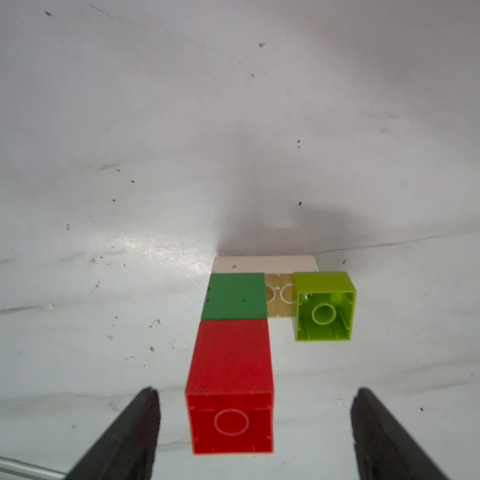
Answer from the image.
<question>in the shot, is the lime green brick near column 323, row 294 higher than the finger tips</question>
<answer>Yes.</answer>
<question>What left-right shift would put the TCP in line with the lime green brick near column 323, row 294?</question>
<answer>Probably 37 millimeters to the right.</answer>
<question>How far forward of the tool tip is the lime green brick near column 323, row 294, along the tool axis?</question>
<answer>74 millimeters.</answer>
